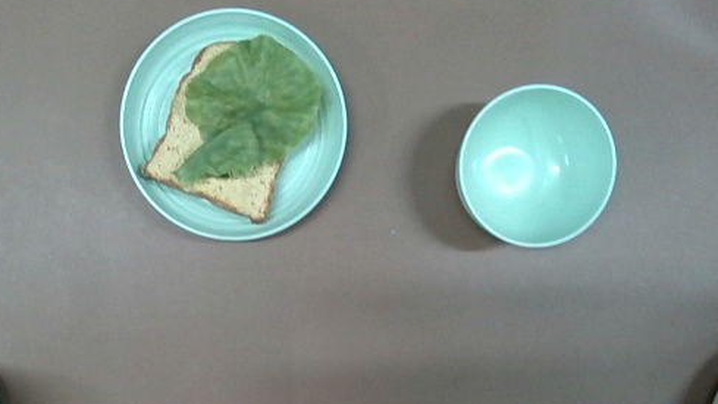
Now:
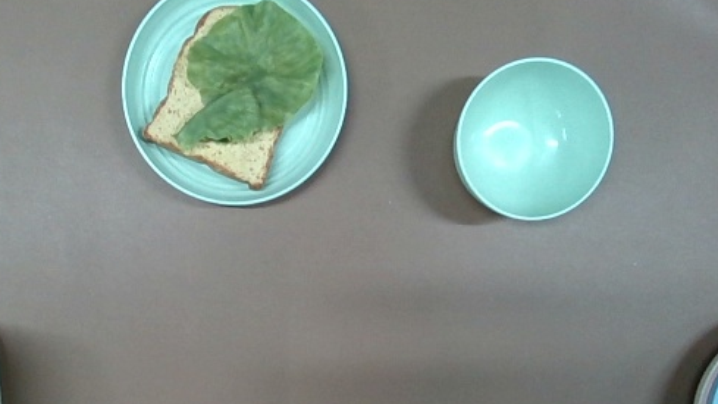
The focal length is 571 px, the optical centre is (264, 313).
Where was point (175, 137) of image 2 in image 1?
[175, 174]
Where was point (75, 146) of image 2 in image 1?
[74, 185]
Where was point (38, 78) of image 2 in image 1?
[36, 118]
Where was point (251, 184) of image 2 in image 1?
[253, 218]
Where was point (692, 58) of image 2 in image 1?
[689, 79]
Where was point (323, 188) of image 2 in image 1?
[326, 220]
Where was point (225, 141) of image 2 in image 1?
[225, 177]
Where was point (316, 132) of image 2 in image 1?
[316, 165]
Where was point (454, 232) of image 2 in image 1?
[459, 260]
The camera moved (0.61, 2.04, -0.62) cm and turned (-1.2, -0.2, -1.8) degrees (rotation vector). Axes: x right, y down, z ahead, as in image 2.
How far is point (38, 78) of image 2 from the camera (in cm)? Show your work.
Match in image 1: (36, 118)
Lens distortion: small
Corrected for the turn = (36, 118) rotated by (1.2, 0.2, 1.8) degrees = (43, 98)
Disparity in y = 98 − 78 = 20 px
Pixels from centre = 98 − 313 = -215 px
Depth = (focal length × move down − pixels from centre × move ahead) / disparity = (571 × 2.04 − (-215) × (-0.62)) / 20 = (1164.84 − 133.3) / 20 = 1031.54 / 20 = 51.6 cm
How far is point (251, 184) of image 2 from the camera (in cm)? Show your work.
Match in image 1: (253, 218)
Lens distortion: small
Corrected for the turn = (253, 218) rotated by (1.2, 0.2, 1.8) degrees = (258, 205)
Disparity in y = 205 − 184 = 21 px
Pixels from centre = 205 − 313 = -108 px
Depth = (focal length × move down − pixels from centre × move ahead) / disparity = (571 × 2.04 − (-108) × (-0.62)) / 21 = (1164.84 − 66.96) / 21 = 1097.88 / 21 = 52.3 cm
